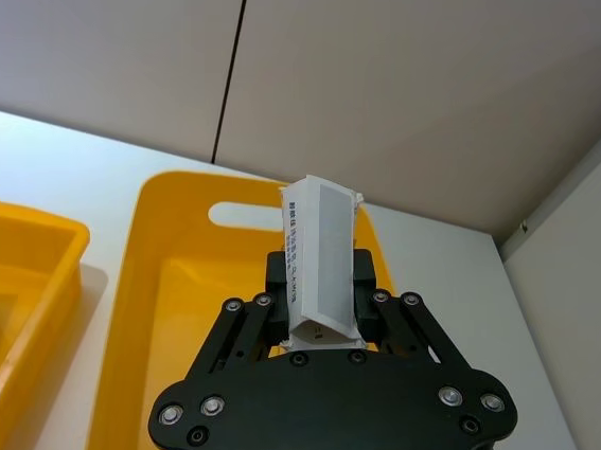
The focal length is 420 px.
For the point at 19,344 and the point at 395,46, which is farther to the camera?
the point at 395,46

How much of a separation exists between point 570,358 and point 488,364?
0.100 metres

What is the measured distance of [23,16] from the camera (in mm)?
408

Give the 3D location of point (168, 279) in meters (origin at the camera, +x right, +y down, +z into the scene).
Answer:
(-0.125, 0.051, 0.395)

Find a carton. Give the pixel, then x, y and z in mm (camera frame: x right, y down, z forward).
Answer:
(322, 251), at (8, 10, 156)

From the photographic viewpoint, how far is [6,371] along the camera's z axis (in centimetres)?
25.1

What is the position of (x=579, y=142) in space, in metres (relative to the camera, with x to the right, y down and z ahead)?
(0.335, -0.099, 0.488)

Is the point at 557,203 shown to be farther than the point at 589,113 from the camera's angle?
Yes

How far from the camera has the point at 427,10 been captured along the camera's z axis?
1.221ft

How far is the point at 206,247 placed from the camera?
40.7cm

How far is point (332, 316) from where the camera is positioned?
14.9 cm

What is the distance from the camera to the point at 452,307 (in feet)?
1.689

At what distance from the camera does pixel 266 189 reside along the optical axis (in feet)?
1.201

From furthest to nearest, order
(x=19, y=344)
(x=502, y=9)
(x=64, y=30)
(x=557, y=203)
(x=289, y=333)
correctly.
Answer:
(x=557, y=203) > (x=64, y=30) > (x=502, y=9) > (x=19, y=344) > (x=289, y=333)

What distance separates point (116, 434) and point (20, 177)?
28.3cm

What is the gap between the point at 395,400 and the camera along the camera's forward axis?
0.106m

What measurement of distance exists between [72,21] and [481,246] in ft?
1.924

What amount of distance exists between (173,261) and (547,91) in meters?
0.424
